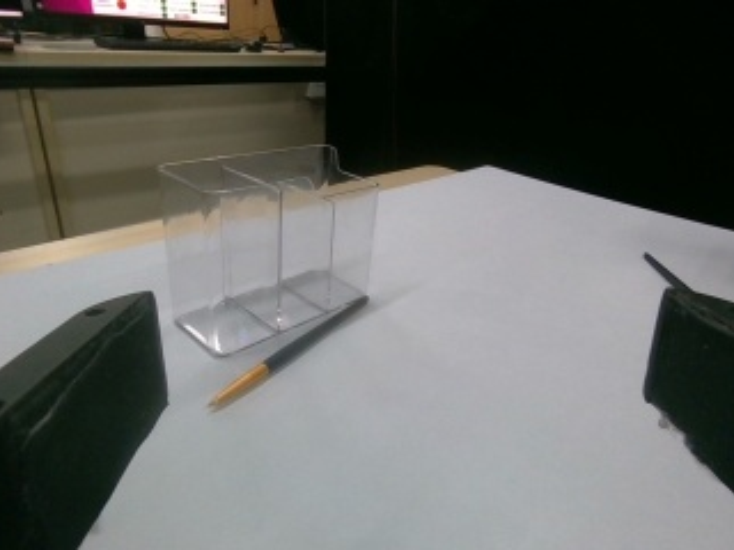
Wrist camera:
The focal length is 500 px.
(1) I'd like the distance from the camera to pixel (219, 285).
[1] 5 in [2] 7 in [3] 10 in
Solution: 3
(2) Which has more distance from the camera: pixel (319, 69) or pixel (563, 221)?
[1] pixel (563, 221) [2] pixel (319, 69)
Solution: 2
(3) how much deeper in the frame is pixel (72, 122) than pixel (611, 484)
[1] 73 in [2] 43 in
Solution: 2
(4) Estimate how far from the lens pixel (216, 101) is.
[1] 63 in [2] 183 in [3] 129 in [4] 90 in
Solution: 1
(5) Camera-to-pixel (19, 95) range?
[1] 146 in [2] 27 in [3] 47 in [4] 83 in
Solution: 3
